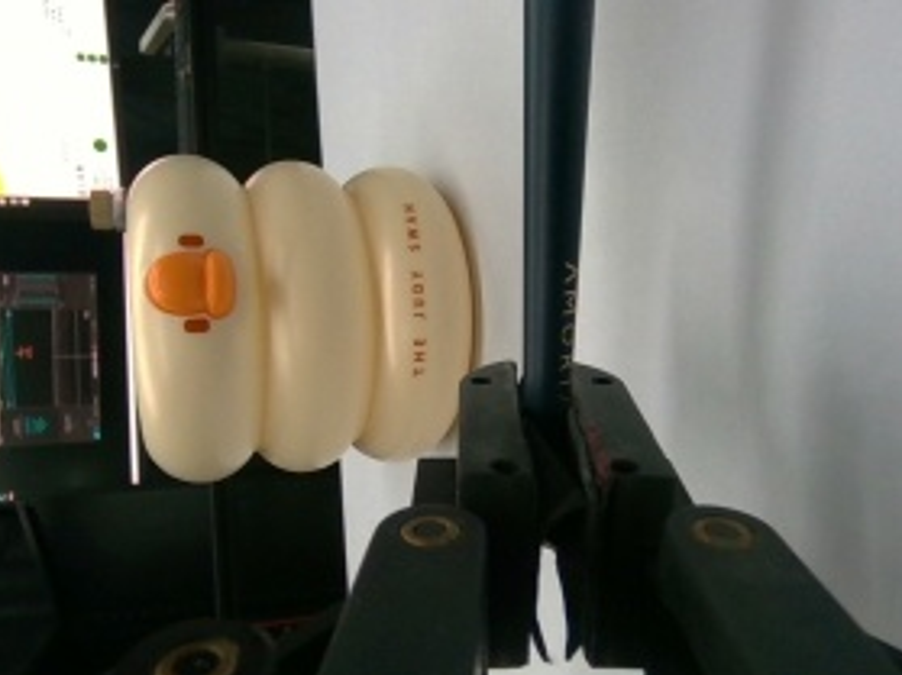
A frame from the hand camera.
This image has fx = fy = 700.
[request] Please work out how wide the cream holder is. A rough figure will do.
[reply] Roughly 94 mm
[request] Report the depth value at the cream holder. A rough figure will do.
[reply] Roughly 193 mm
